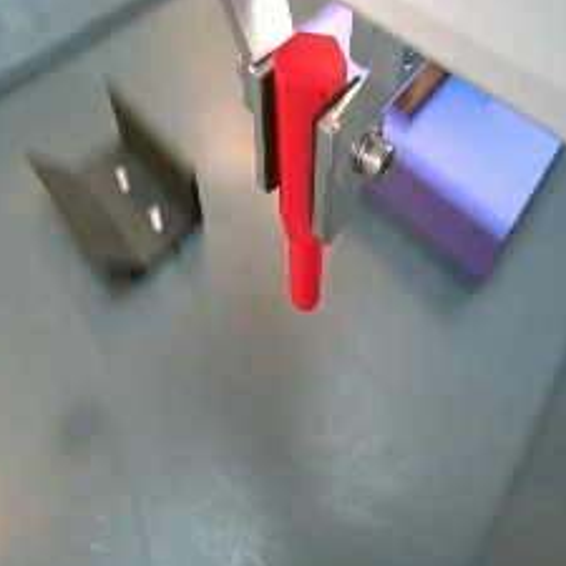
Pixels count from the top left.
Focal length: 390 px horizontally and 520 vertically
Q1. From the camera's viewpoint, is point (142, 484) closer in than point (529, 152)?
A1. Yes.

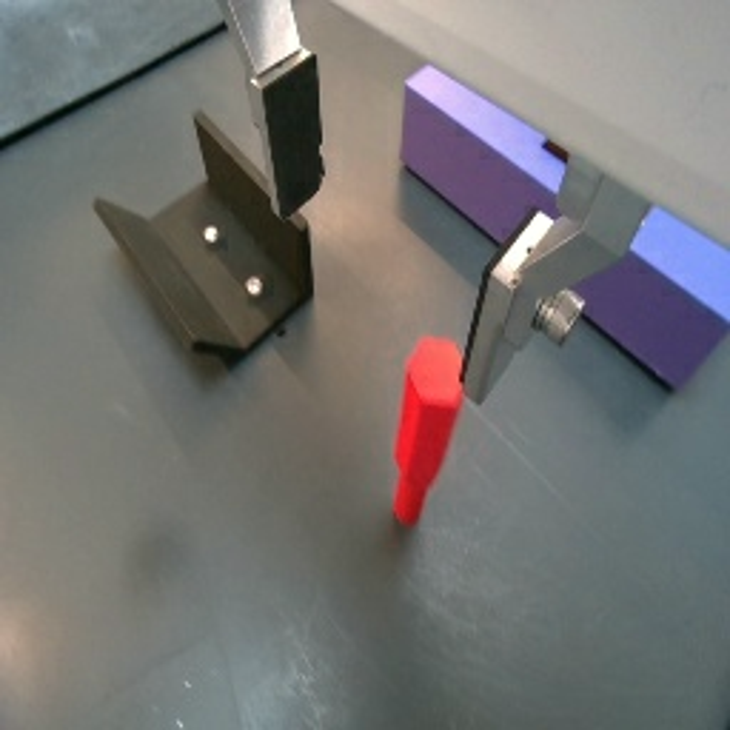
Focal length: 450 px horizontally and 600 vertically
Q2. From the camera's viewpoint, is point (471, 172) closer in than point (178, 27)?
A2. Yes.

